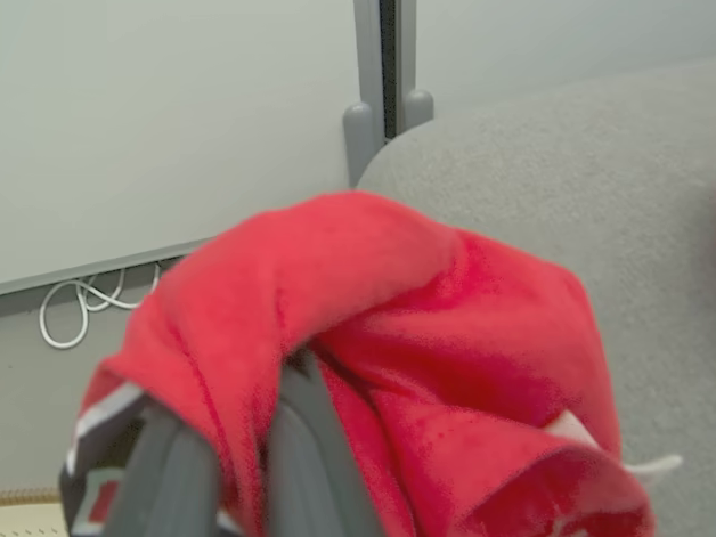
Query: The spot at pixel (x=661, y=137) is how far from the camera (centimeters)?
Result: approx. 38.5 centimeters
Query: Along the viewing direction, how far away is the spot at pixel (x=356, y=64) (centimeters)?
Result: approx. 71.1 centimeters
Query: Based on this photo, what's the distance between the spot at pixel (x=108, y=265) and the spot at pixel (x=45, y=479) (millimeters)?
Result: approx. 321 millimeters
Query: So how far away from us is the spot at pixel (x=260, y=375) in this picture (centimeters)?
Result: approx. 6.8 centimeters
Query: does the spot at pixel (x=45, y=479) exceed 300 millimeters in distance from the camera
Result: yes
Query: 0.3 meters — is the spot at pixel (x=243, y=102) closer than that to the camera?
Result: no
